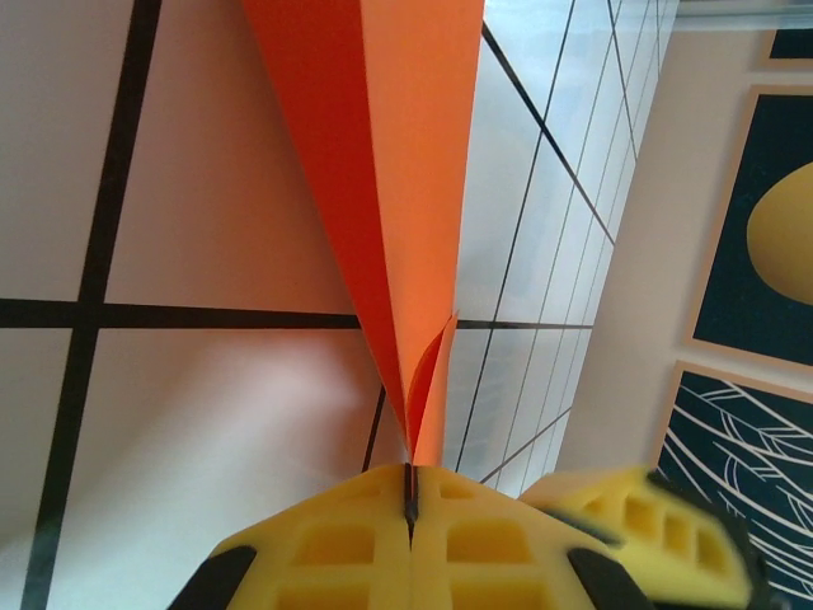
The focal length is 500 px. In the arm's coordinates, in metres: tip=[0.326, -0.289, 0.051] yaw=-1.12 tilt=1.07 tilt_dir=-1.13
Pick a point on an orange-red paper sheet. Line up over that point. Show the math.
Orange-red paper sheet: at (374, 75)
Going straight down, the gripper lands at: (247, 420)
Error right in the picture ≈ 0.034 m
Error up in the picture ≈ 0.069 m
Picture right, in the arm's axes = (cos(yaw), sin(yaw)) = (cos(-1.12), sin(-1.12)) = (0.436, -0.900)
Picture up, in the arm's axes = (-sin(yaw), cos(yaw)) = (0.900, 0.436)
Move = error right × picture right + error up × picture up = 0.034 × (0.436, -0.900) + 0.069 × (0.900, 0.436) = (0.077, -0.001) m
Target = tip + move = (0.326, -0.289) + (0.077, -0.001) = (0.403, -0.290) m
Distance to move = √(0.077² + (-0.001)²) = 0.077 m
Lined up before moving (within 0.02 m)? 0.077 ≥ 0.02, so no
